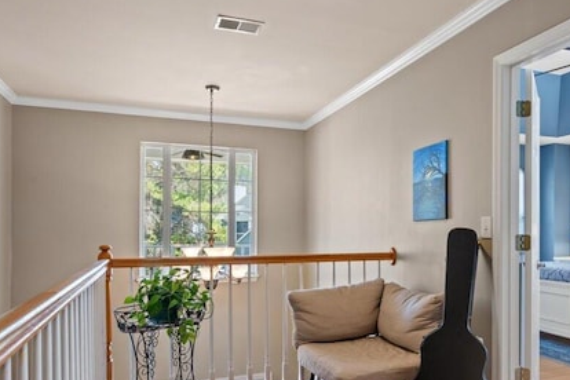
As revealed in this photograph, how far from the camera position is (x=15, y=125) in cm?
514

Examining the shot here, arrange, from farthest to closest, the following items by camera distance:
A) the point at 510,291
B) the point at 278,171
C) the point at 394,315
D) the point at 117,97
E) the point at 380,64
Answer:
1. the point at 278,171
2. the point at 117,97
3. the point at 380,64
4. the point at 394,315
5. the point at 510,291

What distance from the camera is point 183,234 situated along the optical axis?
18.4ft

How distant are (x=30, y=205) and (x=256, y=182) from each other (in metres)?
2.31

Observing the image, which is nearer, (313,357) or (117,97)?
(313,357)

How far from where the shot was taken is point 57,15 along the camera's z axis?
3166 millimetres

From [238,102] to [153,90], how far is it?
32.6 inches

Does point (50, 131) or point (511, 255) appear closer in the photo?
point (511, 255)

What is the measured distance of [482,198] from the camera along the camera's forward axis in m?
2.68

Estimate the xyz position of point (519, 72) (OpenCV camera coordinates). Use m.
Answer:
(1.30, -0.65, 2.56)

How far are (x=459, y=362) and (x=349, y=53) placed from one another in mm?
2324

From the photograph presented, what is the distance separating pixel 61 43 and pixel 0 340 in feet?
10.3

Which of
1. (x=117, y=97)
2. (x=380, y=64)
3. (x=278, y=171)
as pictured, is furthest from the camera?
(x=278, y=171)

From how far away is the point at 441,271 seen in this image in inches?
121

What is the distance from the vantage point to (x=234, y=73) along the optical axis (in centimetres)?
415

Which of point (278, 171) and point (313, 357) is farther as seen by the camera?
point (278, 171)

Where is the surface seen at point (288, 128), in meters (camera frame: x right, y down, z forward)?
(0.06, -0.74, 6.00)

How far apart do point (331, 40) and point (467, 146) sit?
47.6 inches

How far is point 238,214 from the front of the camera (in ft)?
19.1

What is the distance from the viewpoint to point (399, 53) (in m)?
3.54

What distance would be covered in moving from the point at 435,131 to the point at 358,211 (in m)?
1.41

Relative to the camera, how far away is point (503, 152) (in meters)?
2.51

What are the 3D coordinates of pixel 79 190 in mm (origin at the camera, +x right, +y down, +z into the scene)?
(-2102, 26, 5272)
